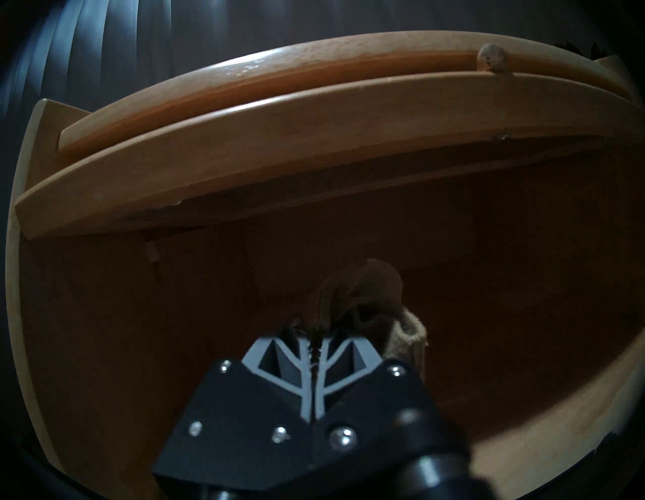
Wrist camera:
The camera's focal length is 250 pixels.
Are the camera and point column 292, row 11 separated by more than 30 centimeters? Yep
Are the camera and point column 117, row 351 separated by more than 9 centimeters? Yep
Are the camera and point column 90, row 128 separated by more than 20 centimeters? Nope
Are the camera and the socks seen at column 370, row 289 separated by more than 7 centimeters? Yep
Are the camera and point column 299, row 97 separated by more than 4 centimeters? Yep
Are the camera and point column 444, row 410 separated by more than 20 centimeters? Nope
